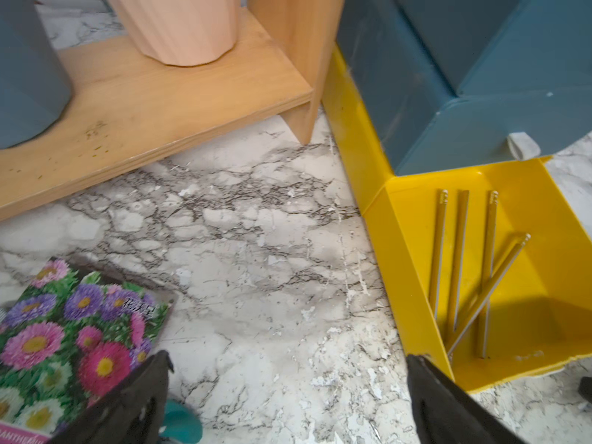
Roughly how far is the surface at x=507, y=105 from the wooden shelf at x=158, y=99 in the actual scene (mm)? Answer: 274
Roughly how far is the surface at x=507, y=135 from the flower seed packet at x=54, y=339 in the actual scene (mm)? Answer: 388
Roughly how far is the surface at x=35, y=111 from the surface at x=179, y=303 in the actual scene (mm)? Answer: 178
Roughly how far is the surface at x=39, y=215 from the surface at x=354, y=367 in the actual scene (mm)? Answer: 336
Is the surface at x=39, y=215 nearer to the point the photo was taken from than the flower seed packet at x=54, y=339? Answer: no
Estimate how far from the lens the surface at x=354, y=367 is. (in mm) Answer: 225
